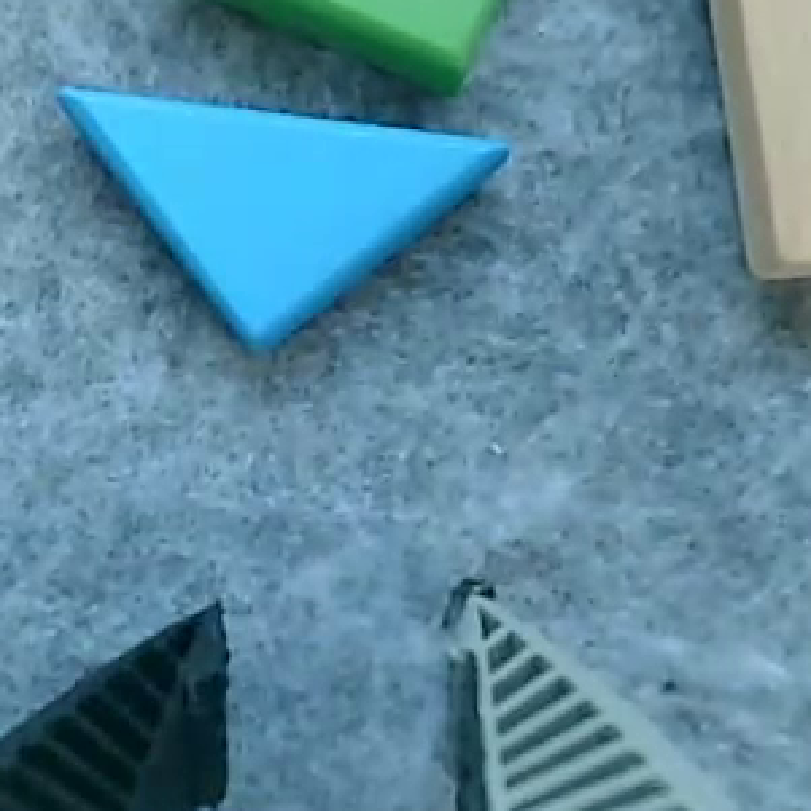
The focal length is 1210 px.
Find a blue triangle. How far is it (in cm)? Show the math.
Position in the image: (276, 208)
Edges: (254, 345), (284, 113)
Size in pixels = √((284 − 254)² + (345 − 113)²) = 234 px
True size ≈ 2.4 cm
Distance = focal length × true size / size in pixels = 1210 × 2.4 / 234 = 12.4 cm
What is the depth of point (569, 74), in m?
0.131
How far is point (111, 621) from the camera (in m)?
0.127
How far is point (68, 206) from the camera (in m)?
0.129
